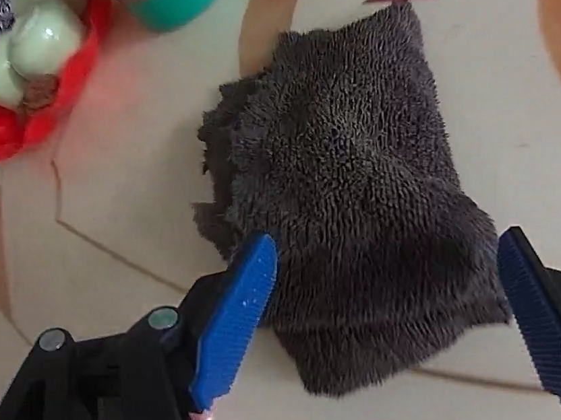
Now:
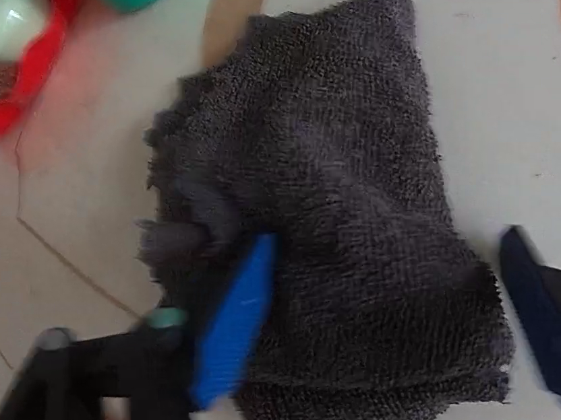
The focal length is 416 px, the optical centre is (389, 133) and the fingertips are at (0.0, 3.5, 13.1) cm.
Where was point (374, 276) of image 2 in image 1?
[399, 222]
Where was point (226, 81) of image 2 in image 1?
[269, 85]
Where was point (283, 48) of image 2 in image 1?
[316, 58]
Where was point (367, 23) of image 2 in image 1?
[384, 34]
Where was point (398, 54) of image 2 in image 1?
[410, 58]
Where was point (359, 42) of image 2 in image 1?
[379, 49]
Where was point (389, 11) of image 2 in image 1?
[401, 24]
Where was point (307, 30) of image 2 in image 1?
[335, 43]
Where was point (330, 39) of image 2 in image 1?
[356, 48]
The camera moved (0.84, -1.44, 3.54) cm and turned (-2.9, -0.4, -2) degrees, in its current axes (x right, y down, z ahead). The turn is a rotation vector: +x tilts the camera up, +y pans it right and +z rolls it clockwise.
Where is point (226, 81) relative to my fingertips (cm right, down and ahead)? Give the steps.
Same point in image 1: (269, 85)
Lens distortion: too large to triangulate
Estimated depth: about 14.1 cm
Right of the camera: about -5.9 cm
Down from the camera: about -1.9 cm
Offset = (right, down, depth) - fingertips = (-5.9, -1.9, 14.1) - (0.0, 3.5, 13.1) = (-5.9, -5.4, 1.0) cm
Would closing now pinch that exact spot? no
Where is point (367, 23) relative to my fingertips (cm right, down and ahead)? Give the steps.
Same point in image 1: (384, 34)
Lens distortion: small
Corrected for the turn = (384, 34) rotated by (2.9, 0.4, 2) degrees = (391, 11)
Parallax in x = 391 - 367 = 24 px
Pixels from centre = 391 - 389 = 2 px
Depth = (focal length * move right - pixels from centre * move ahead) / parallax = (416 * 0.84 - 2 * 3.54) / 24 = (349.44 - 7.08) / 24 = 342.36 / 24 = 14.3 cm
Right of the camera: about -0.8 cm
Down from the camera: about -3.9 cm
Offset = (right, down, depth) - fingertips = (-0.8, -3.9, 14.3) - (0.0, 3.5, 13.1) = (-0.8, -7.4, 1.2) cm
Would closing now pinch that exact spot? no
